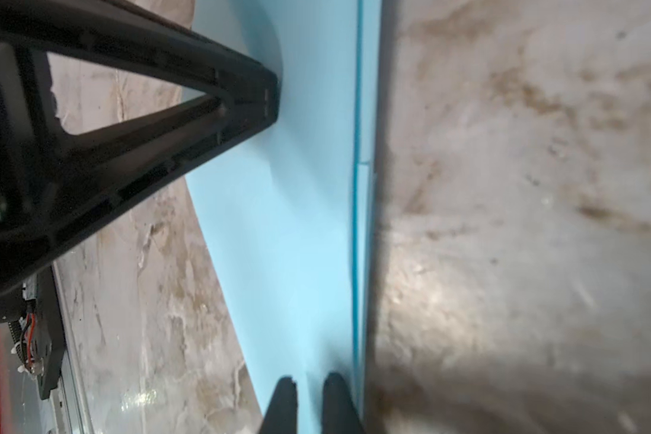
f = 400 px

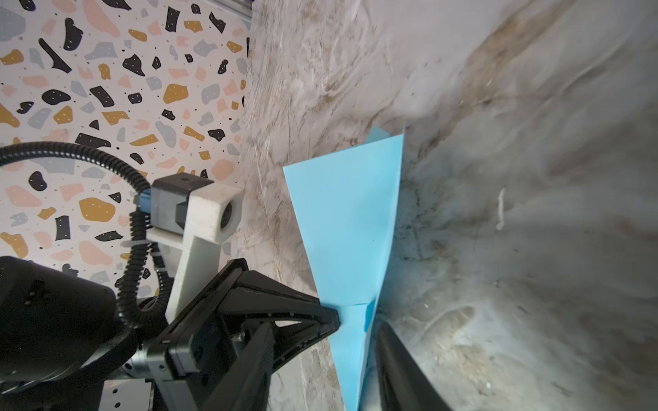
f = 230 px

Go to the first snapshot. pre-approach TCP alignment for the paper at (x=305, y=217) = left by 1mm, then up by 28mm
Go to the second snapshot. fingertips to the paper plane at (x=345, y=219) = right by 13mm, then up by 20mm, then forward by 53mm
